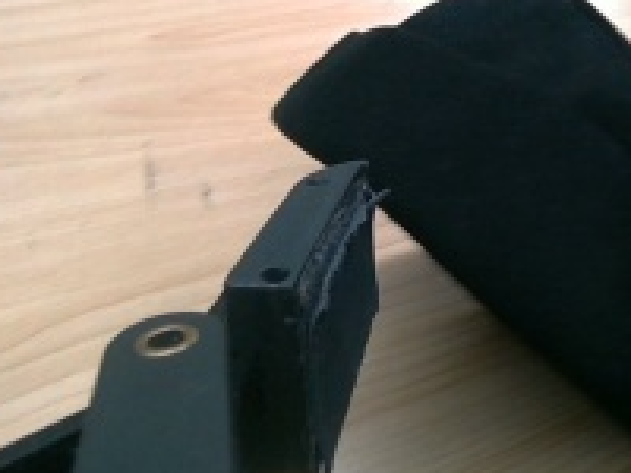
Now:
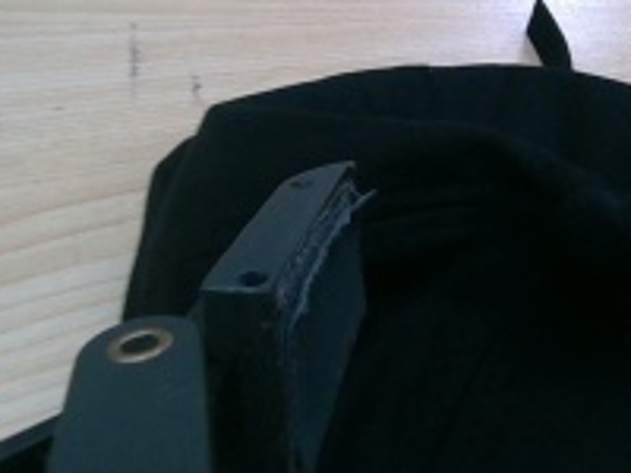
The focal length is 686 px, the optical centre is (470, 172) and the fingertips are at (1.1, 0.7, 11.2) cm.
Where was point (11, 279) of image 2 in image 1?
[54, 377]
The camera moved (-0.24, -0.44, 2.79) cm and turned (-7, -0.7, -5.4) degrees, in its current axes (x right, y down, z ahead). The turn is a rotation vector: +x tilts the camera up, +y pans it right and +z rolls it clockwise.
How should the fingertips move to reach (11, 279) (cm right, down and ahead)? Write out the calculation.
Same point in image 1: (54, 377)
Lens distortion: small
Without the rotation = (54, 377) rotated by (7, 0.7, 5.4) degrees = (62, 250)
Shift in x = 62 - 11 = 51 px
Pixels from centre = 62 - 470 = -408 px
Depth = (focal length · move right - pixels from centre · move ahead) / shift = (686 · (-0.24) - (-408) · 2.79) / 51 = (-164.64 - (-1138.32)) / 51 = 973.68 / 51 = 19.1 cm
Right of the camera = (x - centre x) · depth / focal length = (11 - 470) · 19.1 / 686 = -12.8 cm
Down from the camera = (y - centre y) · depth / focal length = (279 - 172) · 19.1 / 686 = 3.0 cm
Offset = (right, down, depth) - fingertips = (-12.8, 3.0, 19.1) - (1.1, 0.7, 11.2) = (-13.9, 2.3, 7.9) cm
Between the fingers? no
